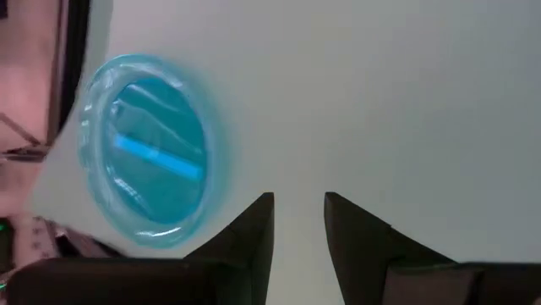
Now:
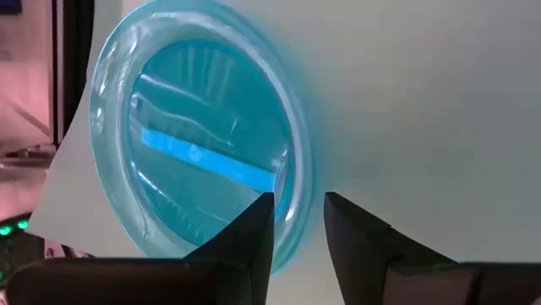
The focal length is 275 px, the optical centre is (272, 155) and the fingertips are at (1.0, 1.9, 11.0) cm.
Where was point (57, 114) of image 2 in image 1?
[53, 122]
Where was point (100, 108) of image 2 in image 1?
[87, 119]
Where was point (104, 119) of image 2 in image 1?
[90, 127]
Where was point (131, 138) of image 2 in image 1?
[108, 142]
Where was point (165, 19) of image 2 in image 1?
[127, 67]
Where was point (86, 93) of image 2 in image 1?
[77, 109]
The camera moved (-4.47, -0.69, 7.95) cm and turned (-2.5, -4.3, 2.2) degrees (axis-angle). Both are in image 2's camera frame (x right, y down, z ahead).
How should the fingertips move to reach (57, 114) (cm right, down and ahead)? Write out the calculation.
In image 1: (53, 122)
Lens distortion: too large to triangulate
Depth ≈ 19.7 cm
Right of the camera ≈ -15.7 cm
Down from the camera ≈ -2.9 cm
Offset = (right, down, depth) − fingertips = (-15.7, -2.9, 19.7) − (1.0, 1.9, 11.0) = (-16.7, -4.8, 8.7) cm
Is that point where the fingertips would close? no
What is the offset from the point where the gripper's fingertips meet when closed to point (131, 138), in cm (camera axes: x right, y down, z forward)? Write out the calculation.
In image 1: (108, 142)
Lens distortion: small
Without the rotation = (108, 142) rotated by (2.5, 4.3, -2.2) degrees = (134, 136)
Parallax in x = 134 − 131 = 3 px, too small to triangulate
Depth ≈ 16.7 cm
Right of the camera = (x − centre x) × depth ÷ focal length = (131 − 272) × 16.7 ÷ 275 = -8.6 cm
Down from the camera = (y − centre y) × depth ÷ focal length = (138 − 155) × 16.7 ÷ 275 = -1.0 cm
Offset = (right, down, depth) − fingertips = (-8.6, -1.0, 16.7) − (1.0, 1.9, 11.0) = (-9.6, -2.9, 5.7) cm
Is that point where the fingertips would close? no
